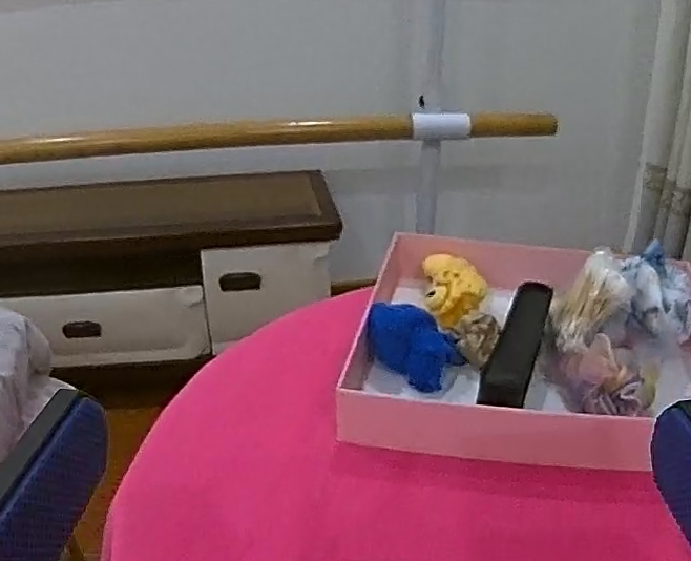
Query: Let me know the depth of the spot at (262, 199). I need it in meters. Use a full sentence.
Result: Measured from the camera, the spot at (262, 199) is 1.514 m away.
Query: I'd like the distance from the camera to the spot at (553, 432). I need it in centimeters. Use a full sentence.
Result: Along the camera's viewing axis, the spot at (553, 432) is 40.2 cm out.
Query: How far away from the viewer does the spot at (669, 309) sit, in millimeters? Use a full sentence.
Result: The camera sees the spot at (669, 309) at a depth of 481 mm.
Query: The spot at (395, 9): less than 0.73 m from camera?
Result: no
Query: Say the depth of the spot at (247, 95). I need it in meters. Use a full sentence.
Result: Seen from the camera, the spot at (247, 95) lies at a depth of 1.560 m.
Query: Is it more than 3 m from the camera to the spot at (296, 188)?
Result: no
